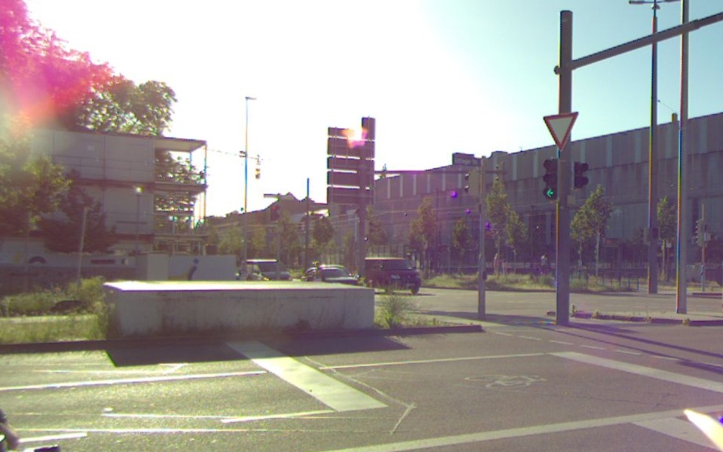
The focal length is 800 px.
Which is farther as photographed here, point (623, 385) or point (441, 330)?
point (441, 330)

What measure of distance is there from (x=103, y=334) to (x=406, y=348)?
4.34 meters

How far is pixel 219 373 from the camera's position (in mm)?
9227

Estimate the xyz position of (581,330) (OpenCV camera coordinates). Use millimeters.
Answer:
(3819, 1746, 13443)

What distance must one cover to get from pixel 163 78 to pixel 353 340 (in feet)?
207

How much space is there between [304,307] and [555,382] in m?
5.98

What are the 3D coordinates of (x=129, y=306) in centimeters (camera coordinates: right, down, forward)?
(-332, 115, 1260)

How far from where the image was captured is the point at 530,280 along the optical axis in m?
44.5

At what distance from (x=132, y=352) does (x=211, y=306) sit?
6.99ft

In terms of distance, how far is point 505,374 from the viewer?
29.1 ft

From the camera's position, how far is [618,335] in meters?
12.6

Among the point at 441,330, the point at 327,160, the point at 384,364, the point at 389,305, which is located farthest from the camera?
the point at 327,160

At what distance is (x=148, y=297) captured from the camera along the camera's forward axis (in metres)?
12.7

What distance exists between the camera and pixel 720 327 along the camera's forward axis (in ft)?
45.7

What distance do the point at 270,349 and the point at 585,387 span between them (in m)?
4.71

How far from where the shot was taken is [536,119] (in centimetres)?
1623

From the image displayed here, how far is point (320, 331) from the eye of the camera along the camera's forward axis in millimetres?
13173

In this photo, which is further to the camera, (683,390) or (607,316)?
(607,316)

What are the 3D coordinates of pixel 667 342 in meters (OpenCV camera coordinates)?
(4.77, 1.76, 11.83)

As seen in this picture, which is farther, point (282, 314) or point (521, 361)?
point (282, 314)

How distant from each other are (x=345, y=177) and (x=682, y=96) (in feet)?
56.7

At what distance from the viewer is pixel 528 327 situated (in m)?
13.6

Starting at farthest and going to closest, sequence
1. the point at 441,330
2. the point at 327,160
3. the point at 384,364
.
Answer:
1. the point at 327,160
2. the point at 441,330
3. the point at 384,364
